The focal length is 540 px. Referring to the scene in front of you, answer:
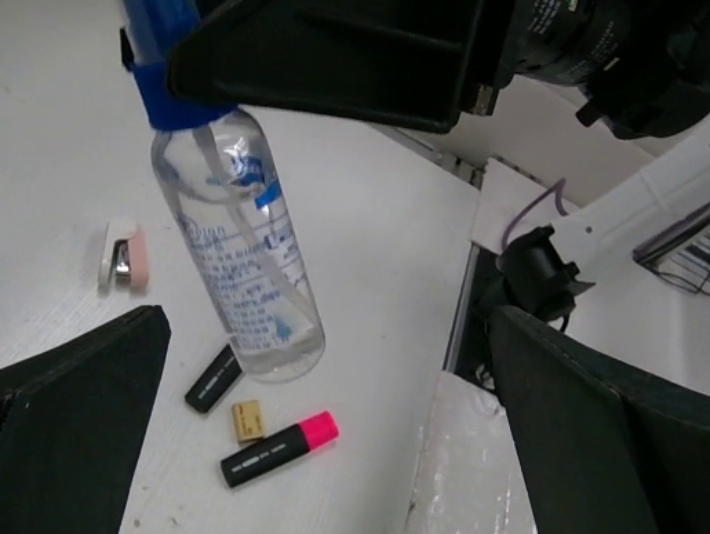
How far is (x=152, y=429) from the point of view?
436mm

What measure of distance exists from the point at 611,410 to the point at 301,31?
108 millimetres

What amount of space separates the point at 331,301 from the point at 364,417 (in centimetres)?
12.6

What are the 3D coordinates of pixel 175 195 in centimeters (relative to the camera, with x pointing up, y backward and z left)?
(1.9, -14.2, 4.8)

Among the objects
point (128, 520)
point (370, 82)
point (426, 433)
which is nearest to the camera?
point (370, 82)

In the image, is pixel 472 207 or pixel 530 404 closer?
pixel 530 404

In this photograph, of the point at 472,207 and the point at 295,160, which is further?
the point at 472,207

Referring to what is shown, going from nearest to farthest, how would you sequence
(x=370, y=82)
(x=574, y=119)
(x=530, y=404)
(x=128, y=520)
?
(x=530, y=404)
(x=370, y=82)
(x=128, y=520)
(x=574, y=119)

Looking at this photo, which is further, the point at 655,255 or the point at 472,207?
the point at 655,255

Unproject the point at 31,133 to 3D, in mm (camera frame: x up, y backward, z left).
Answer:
(136, -538, 330)

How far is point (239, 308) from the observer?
16.2 cm

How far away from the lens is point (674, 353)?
2.467 ft

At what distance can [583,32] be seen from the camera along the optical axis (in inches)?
8.00

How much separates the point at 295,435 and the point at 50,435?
388mm

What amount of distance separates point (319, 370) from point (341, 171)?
0.279 meters

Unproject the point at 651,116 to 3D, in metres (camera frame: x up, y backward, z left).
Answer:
(0.069, -0.247, -0.137)

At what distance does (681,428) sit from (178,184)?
0.120m

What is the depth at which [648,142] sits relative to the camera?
0.742 m

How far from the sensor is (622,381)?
0.090 meters

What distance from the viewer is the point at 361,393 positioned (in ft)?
1.740

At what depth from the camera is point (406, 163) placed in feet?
2.477

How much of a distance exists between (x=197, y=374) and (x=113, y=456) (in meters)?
0.371

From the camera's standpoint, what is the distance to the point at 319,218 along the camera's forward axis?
2.077 ft
